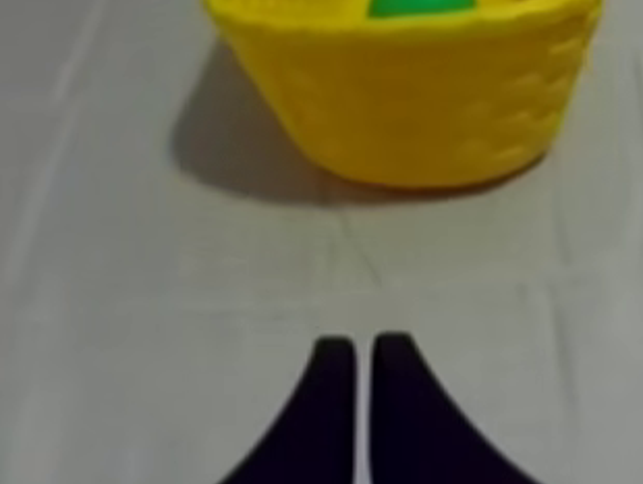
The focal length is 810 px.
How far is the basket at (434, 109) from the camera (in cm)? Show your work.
Real size ≈ 18.0 cm
Opposite edges: (206, 8), (602, 8)
Size in the image = 602 − 206 = 396 px
Distance from the camera = focal length × real size ÷ size in the image = 810 × 18.0 ÷ 396 = 36.8 cm
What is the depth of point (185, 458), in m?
0.319
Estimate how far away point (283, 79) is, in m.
0.361
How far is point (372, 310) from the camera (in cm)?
36.3
